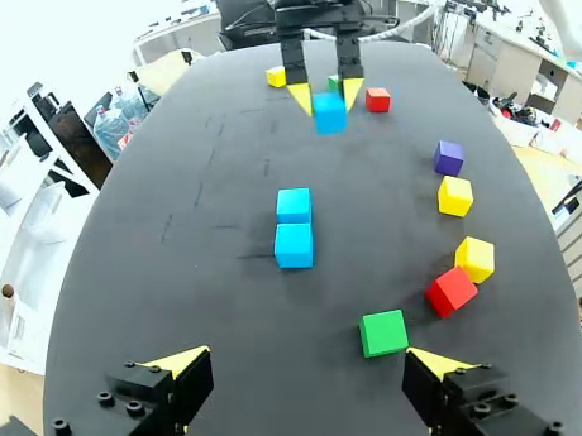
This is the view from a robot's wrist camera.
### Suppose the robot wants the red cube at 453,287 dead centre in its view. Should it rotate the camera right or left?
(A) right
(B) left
(A)

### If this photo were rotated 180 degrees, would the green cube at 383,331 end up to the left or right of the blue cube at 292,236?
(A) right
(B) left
(B)

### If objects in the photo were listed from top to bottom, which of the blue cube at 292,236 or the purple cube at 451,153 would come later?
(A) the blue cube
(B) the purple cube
(A)

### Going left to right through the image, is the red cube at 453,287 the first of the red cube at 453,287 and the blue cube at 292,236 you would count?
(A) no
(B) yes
(A)

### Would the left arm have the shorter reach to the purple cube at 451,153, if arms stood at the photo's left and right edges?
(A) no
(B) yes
(A)

